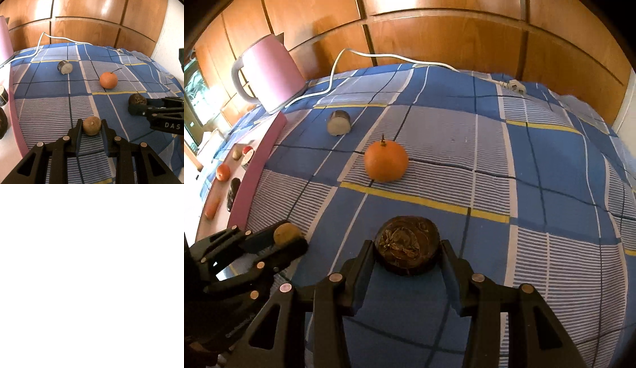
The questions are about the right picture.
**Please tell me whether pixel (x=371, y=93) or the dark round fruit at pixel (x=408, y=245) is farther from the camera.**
Pixel (x=371, y=93)

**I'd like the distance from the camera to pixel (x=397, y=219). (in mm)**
Approx. 114 mm

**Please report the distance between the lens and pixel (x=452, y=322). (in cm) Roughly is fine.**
Approx. 9 cm

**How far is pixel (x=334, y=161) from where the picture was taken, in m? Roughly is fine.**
Approx. 0.19 m

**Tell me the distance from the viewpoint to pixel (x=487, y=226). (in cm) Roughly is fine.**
Approx. 13 cm

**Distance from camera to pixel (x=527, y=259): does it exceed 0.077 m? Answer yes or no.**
Yes

